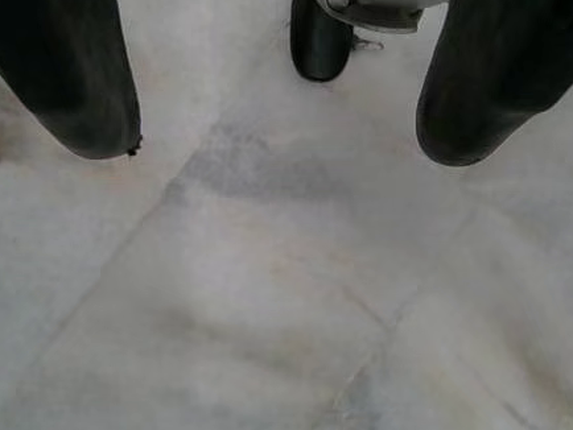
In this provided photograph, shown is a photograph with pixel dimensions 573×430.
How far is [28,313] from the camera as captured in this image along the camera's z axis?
618 millimetres

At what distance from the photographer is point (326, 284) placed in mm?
637

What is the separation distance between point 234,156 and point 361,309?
0.771ft

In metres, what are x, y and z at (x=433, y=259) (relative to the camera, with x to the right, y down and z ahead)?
(0.174, 0.051, 0.643)

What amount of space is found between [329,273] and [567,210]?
28.9cm

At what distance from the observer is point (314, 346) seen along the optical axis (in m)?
0.636

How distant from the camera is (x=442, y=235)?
641 millimetres

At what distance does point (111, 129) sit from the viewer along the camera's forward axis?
0.088 m

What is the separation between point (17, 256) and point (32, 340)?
10.1cm

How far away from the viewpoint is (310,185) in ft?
2.036

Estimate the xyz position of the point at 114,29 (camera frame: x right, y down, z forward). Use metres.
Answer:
(-0.027, -0.030, 0.082)

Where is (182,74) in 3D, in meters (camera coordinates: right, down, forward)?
(-0.118, -0.160, 0.594)

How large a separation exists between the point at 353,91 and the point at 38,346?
0.472 metres

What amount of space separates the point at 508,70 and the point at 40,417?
69.4 centimetres

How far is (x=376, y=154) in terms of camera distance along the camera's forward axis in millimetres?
624

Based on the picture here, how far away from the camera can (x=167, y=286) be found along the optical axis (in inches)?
24.53

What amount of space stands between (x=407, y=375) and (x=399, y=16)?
45.6 cm

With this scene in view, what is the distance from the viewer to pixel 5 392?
62.5cm
